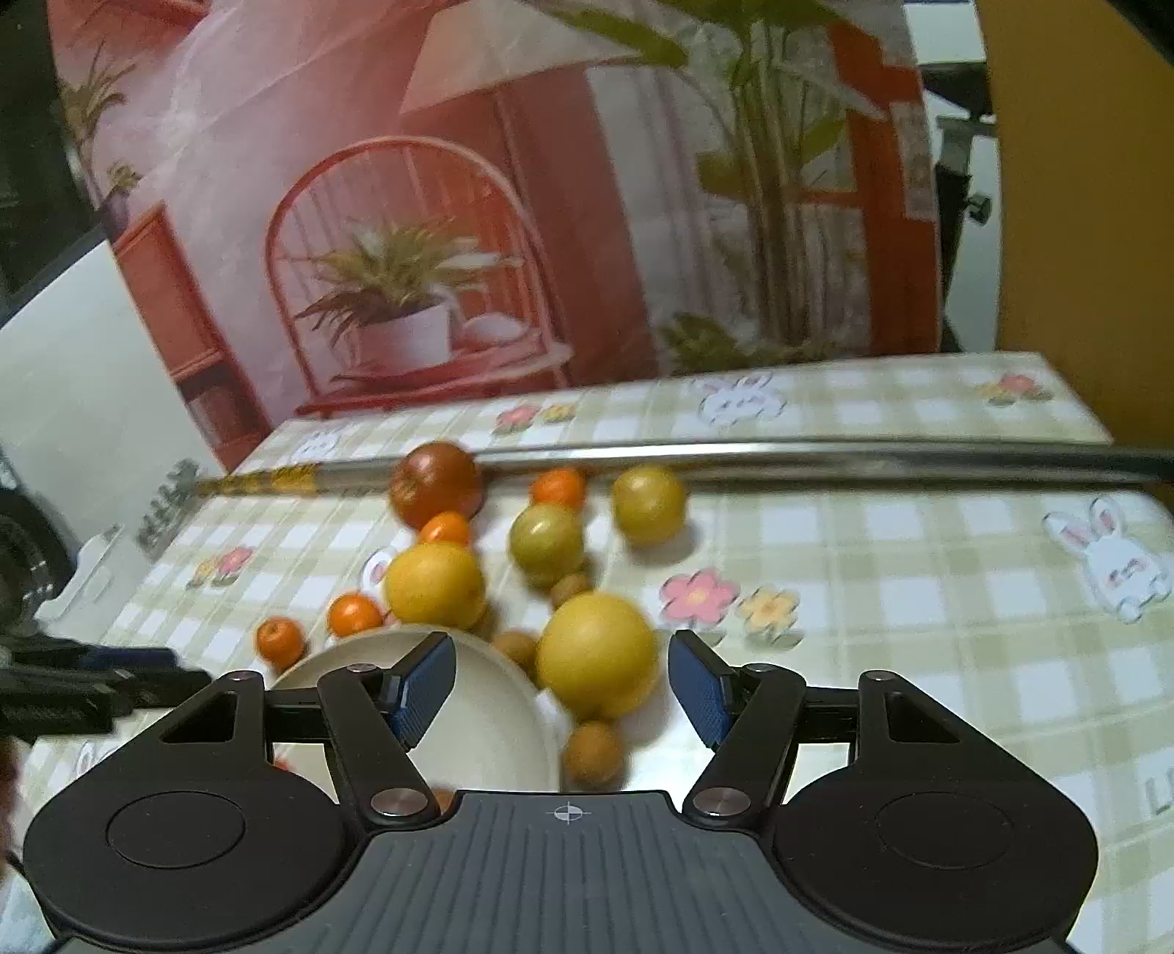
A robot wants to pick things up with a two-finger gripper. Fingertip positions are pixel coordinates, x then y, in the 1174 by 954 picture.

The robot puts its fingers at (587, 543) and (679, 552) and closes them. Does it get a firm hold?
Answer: No

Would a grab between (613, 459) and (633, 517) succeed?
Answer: No

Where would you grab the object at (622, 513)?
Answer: [[587, 536], [720, 508]]

